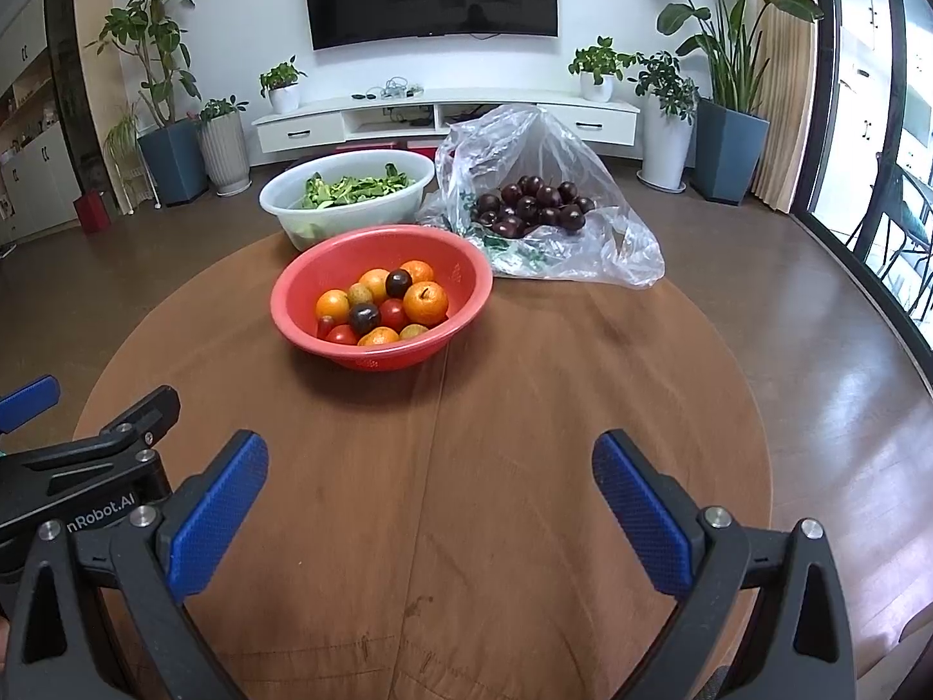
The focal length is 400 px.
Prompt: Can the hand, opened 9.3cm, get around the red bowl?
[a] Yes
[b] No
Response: b

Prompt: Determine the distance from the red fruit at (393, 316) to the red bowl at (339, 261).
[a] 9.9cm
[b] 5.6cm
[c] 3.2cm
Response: a

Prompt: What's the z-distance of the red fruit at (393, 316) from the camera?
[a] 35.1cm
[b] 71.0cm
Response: a

